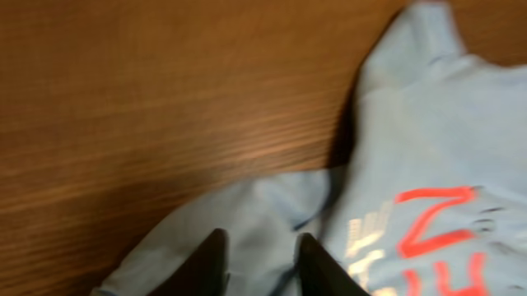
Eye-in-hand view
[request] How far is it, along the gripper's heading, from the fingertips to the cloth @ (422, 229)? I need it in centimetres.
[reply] 5.5 cm
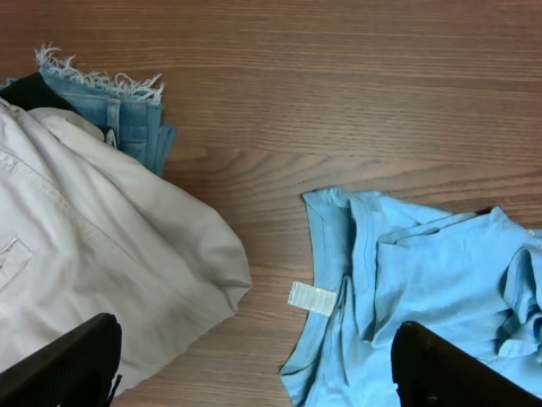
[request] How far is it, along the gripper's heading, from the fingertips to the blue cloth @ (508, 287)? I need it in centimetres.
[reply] 23.6 cm
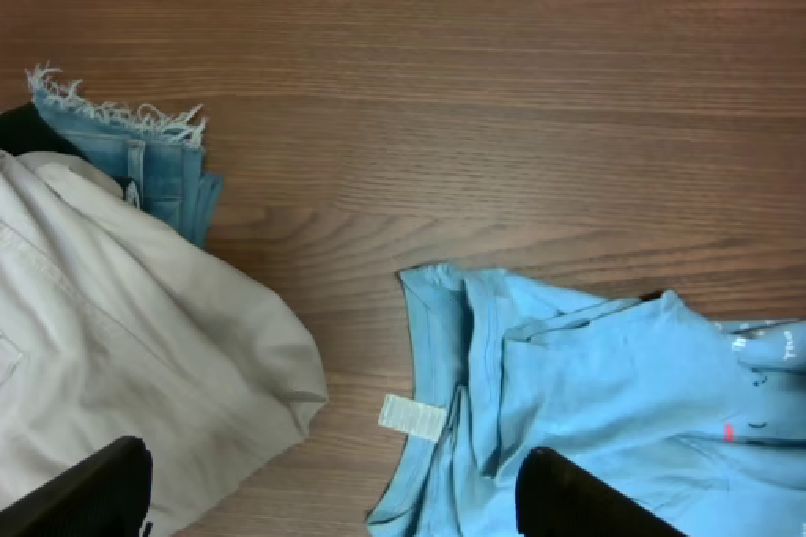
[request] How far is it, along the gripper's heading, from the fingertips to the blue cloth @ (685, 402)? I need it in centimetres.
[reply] 24.3 cm
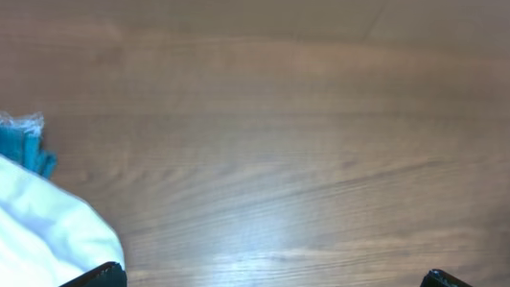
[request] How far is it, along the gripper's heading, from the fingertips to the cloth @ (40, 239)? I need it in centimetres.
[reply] 13.3 cm
